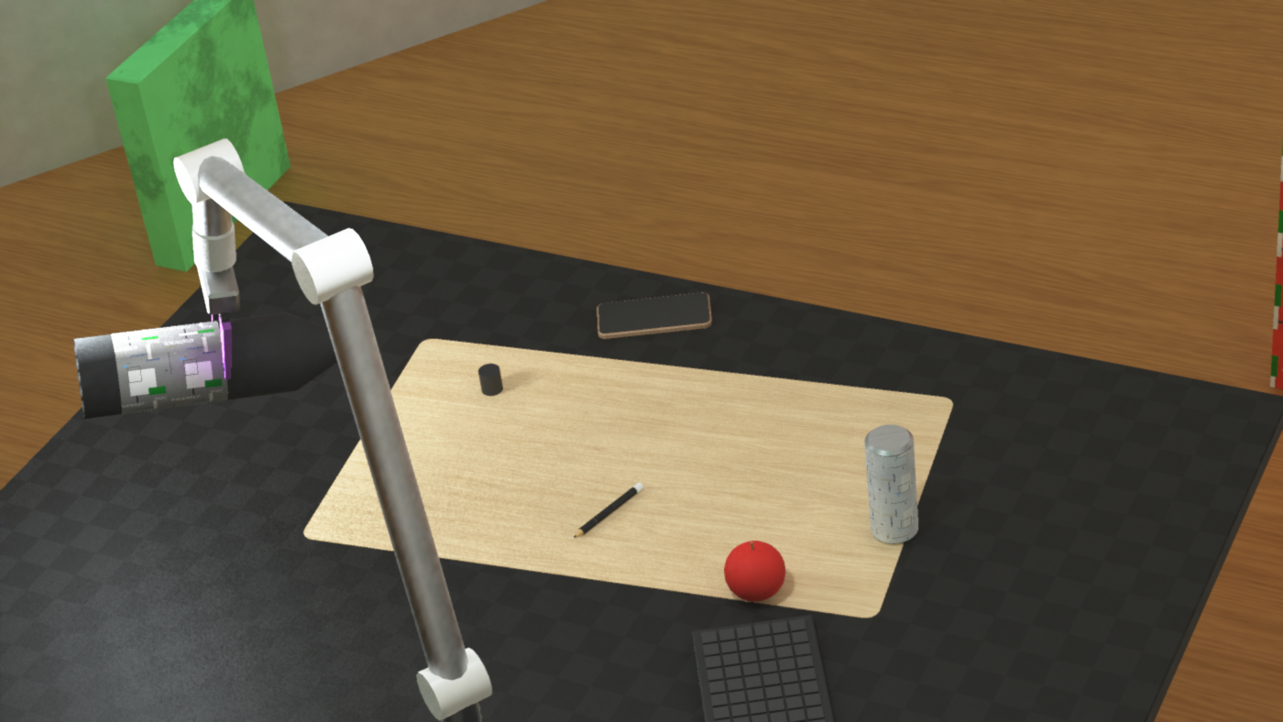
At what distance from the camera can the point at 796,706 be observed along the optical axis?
2.68 m

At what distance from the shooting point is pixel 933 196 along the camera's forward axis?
480.2 centimetres

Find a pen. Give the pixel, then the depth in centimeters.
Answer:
[609, 509], 296.8 centimeters

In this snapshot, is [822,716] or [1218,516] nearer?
[822,716]

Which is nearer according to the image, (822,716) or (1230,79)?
(822,716)

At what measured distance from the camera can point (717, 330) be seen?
10.603ft

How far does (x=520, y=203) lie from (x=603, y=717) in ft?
7.61

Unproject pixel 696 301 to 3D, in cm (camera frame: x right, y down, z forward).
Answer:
(7.0, -7.4, 327.0)

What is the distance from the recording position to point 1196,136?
15.973 feet

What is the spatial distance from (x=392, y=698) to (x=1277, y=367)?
6.495 feet

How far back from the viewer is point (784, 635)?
9.060 feet

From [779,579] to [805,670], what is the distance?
12.6 cm

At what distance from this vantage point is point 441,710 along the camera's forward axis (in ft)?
8.32

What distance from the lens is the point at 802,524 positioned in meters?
2.92

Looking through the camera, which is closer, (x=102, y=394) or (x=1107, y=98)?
(x=102, y=394)

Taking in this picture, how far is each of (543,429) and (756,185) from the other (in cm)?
186.0

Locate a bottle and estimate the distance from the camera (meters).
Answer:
[199,364], 2.825 meters

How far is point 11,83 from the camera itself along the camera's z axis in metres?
5.07

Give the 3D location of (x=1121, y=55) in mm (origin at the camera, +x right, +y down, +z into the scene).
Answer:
(943, -601, 5122)
